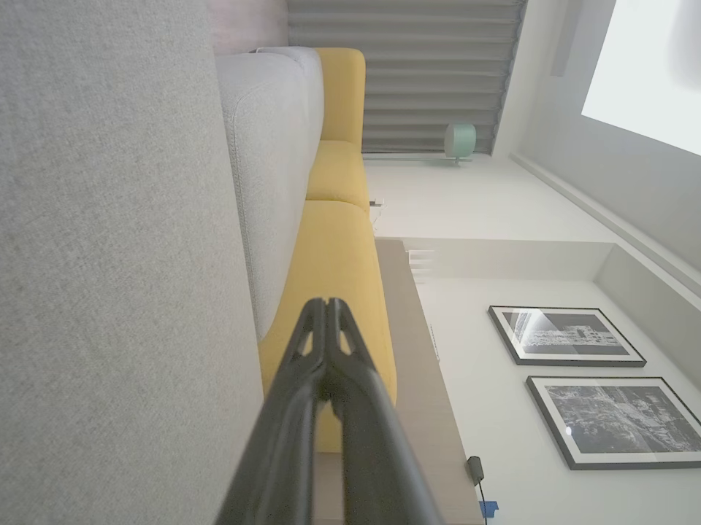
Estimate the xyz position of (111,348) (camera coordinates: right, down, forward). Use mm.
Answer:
(-136, 49, 190)

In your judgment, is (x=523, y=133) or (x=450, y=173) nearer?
(x=450, y=173)

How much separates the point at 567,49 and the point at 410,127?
140.1 centimetres

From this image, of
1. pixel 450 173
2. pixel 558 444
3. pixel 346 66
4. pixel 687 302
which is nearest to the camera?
pixel 558 444

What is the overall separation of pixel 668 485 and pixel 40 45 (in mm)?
1847

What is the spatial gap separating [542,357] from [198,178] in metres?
1.808

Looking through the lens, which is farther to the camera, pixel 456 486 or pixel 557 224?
pixel 557 224

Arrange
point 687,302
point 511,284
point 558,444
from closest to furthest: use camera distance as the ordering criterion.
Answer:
1. point 558,444
2. point 687,302
3. point 511,284

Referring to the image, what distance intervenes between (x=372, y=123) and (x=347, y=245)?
2596 mm

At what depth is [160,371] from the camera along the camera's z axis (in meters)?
0.240

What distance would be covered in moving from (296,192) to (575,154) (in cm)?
277.8

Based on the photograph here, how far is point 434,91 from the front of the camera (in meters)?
3.490

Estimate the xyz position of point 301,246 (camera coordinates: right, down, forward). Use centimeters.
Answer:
(-18.7, -5.9, 134.2)

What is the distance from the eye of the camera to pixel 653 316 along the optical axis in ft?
6.329

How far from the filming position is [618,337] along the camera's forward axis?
6.138 ft

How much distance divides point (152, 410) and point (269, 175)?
0.551m

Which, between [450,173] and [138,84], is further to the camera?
[450,173]

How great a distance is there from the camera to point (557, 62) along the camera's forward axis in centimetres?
324.6

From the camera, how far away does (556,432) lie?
1.360 metres

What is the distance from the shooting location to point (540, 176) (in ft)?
10.653

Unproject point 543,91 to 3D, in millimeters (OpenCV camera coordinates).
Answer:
(1767, -1572, 3422)

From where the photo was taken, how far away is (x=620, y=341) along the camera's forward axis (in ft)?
6.072

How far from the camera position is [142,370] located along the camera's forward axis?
0.219 metres
